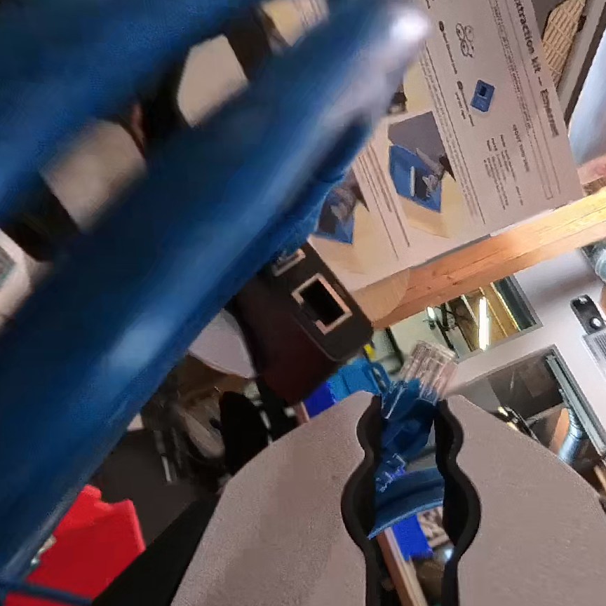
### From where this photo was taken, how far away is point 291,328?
166 millimeters

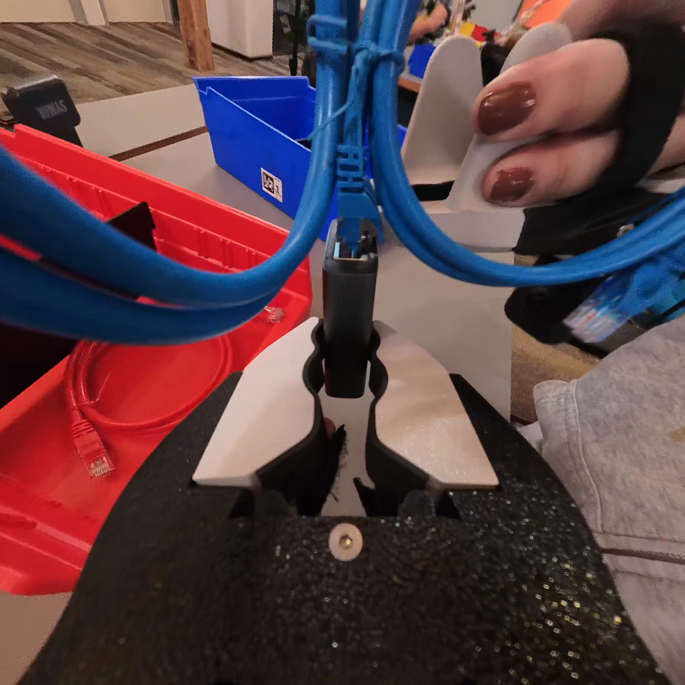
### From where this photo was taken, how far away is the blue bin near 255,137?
356 millimeters

